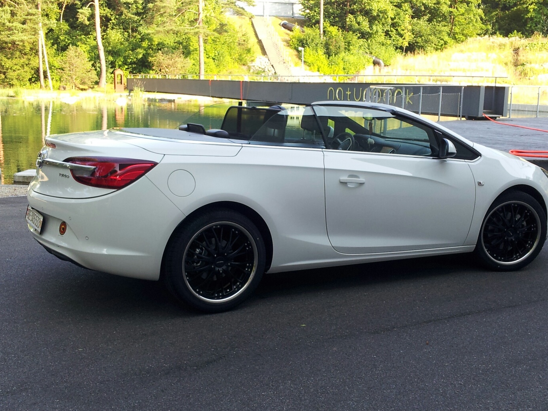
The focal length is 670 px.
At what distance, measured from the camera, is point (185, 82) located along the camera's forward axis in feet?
148

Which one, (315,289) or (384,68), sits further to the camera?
(384,68)

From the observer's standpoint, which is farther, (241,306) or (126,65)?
(126,65)

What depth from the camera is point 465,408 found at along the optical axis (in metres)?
3.31

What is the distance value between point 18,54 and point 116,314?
61.4 meters

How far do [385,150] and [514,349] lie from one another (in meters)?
1.87

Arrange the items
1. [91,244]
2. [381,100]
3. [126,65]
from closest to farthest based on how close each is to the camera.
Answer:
[91,244] < [381,100] < [126,65]

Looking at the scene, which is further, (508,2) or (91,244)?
(508,2)

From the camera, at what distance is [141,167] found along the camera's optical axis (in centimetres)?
419

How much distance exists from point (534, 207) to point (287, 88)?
78.8ft

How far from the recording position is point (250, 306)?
4768 millimetres

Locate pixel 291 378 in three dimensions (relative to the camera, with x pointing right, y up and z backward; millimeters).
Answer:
(94, -924, -3602)

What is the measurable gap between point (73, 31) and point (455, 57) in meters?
36.7

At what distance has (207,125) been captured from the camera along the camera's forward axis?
5601 mm

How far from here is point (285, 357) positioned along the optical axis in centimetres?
387

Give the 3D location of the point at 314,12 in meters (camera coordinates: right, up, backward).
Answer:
(4.64, 21.78, -76.06)

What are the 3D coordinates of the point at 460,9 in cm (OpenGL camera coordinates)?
(2161, 2267, -7776)

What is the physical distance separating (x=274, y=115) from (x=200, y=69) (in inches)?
2224

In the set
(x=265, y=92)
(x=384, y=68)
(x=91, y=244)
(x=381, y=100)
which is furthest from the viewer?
(x=384, y=68)

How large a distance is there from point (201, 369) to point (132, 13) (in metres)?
65.9

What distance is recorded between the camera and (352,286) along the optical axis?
5.32m

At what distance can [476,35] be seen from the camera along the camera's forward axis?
79372 millimetres

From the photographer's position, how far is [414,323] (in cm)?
446
